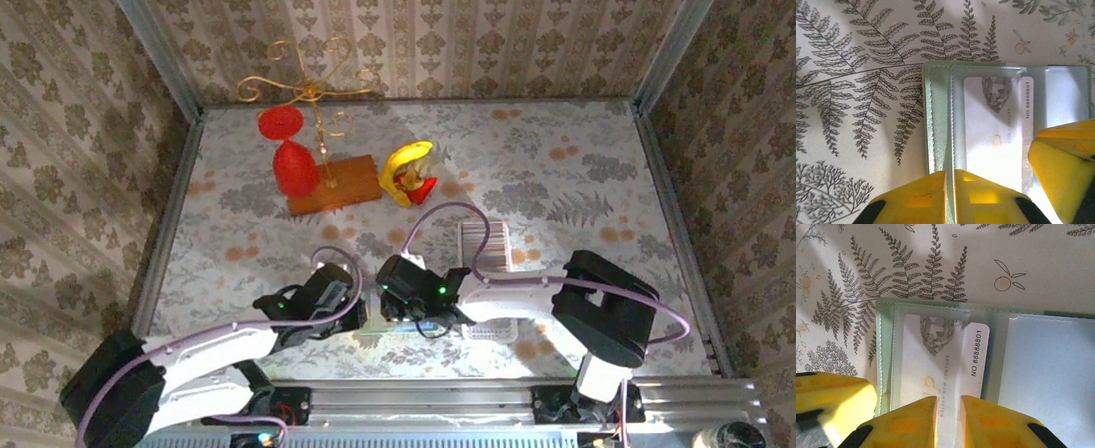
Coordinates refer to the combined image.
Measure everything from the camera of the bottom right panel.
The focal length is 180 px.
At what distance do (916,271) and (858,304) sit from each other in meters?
0.059

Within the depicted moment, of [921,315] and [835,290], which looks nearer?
[921,315]

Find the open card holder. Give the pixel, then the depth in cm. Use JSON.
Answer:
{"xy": [1048, 373], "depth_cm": 8.3}

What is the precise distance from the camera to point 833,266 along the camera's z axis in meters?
0.153

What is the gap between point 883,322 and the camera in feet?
0.415

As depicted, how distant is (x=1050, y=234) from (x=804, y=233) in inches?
7.98

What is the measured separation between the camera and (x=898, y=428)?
0.066m

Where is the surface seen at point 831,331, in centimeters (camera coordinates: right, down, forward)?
(-10.3, -0.4, 16.1)

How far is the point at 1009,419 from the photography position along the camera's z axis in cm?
6.8

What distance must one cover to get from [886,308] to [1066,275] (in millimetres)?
105

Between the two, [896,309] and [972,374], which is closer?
[972,374]

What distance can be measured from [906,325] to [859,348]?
5.9cm

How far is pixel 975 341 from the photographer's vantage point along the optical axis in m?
0.095

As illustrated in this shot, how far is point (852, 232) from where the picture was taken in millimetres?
140

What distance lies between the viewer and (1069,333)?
0.080 metres

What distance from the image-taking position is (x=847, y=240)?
0.472 ft

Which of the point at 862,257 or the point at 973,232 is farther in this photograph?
the point at 862,257

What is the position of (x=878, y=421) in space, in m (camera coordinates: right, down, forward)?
(-0.025, 0.032, 0.066)
